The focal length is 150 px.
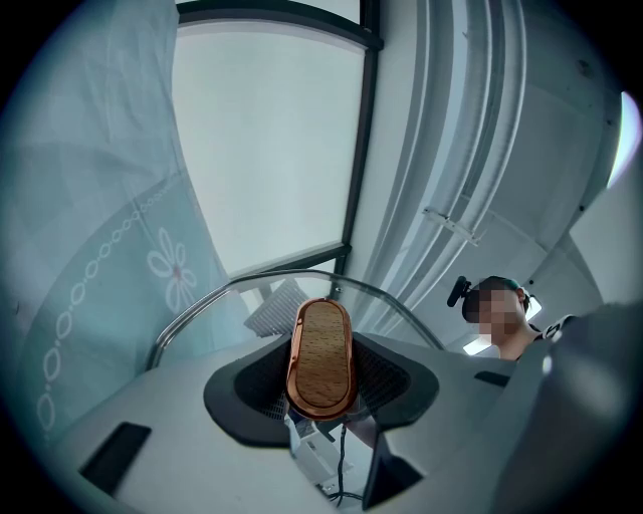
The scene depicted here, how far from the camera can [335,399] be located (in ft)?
0.216

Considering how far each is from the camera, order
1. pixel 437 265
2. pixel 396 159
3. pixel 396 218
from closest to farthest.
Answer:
pixel 396 159, pixel 437 265, pixel 396 218

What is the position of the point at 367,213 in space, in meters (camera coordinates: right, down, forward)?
(0.388, -0.375, 1.199)

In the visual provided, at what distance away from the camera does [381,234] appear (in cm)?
119.4

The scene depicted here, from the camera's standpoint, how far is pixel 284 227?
1113 millimetres

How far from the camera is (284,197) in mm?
968

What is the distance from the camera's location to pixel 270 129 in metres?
0.664

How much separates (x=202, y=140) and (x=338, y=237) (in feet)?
4.209

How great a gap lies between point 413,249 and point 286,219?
1.044 metres

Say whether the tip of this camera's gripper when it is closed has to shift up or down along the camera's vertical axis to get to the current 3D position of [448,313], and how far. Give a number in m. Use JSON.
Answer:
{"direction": "down", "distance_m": 0.493}

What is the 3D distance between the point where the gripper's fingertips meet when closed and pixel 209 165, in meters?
0.954

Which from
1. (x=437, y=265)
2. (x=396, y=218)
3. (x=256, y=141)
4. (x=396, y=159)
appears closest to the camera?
(x=256, y=141)

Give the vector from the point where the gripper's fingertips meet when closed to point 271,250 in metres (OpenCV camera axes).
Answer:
(-0.396, -0.117, 1.067)

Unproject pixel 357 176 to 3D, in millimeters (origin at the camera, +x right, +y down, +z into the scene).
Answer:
(289, -649, 1091)

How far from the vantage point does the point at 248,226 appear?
956 mm

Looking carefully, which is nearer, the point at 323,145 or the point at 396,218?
the point at 323,145

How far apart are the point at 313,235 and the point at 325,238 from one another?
0.452 ft

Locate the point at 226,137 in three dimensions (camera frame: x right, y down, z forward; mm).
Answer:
(-482, -626, 580)

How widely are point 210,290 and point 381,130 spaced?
4.218 feet

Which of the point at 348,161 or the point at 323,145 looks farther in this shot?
the point at 348,161

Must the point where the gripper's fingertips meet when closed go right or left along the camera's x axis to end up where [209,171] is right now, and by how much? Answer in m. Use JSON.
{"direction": "left", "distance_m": 0.599}

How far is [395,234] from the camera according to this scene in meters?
1.284

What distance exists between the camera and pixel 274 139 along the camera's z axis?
0.710 m

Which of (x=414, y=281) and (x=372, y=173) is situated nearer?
(x=372, y=173)

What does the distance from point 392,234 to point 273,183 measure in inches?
41.53

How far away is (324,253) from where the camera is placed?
1415mm

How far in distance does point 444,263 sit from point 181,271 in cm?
139.3
